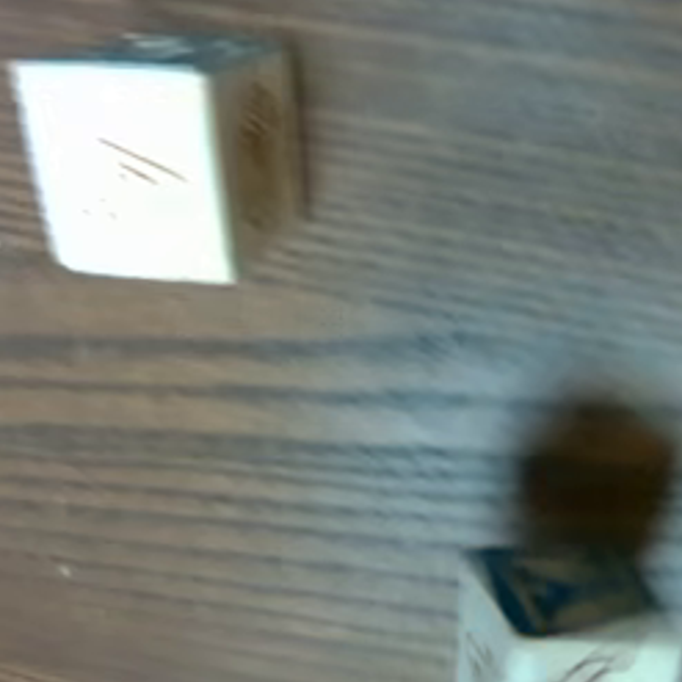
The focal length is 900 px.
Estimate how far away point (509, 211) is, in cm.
14.7
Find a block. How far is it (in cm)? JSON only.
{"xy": [161, 117], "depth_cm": 12.1}
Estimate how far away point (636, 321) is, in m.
0.151
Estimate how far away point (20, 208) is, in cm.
16.9
